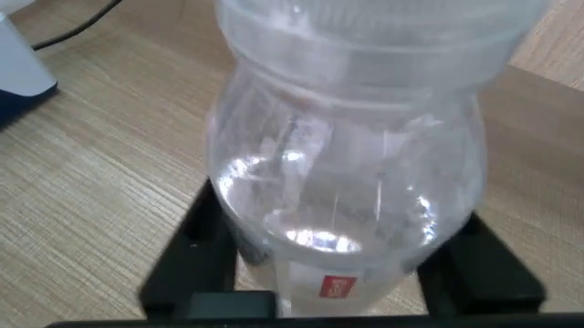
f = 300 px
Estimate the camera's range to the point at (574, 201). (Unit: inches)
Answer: 9 in
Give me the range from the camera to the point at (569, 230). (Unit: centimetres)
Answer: 21 cm
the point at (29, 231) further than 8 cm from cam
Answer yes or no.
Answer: Yes
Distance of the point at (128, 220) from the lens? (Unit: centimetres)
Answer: 19 cm
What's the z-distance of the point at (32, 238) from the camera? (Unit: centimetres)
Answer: 18 cm
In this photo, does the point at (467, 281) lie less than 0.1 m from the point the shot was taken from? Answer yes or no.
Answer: Yes
